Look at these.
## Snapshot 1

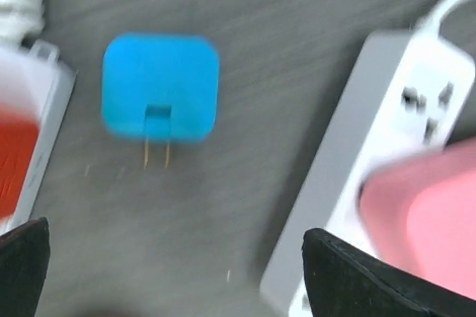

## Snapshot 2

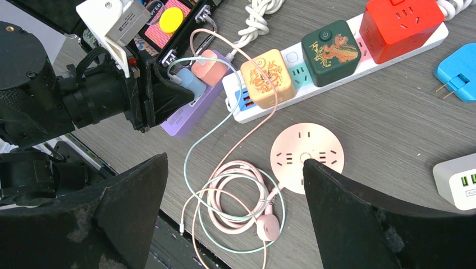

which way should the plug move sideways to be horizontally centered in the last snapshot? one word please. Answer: Left
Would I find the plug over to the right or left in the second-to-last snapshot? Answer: Left
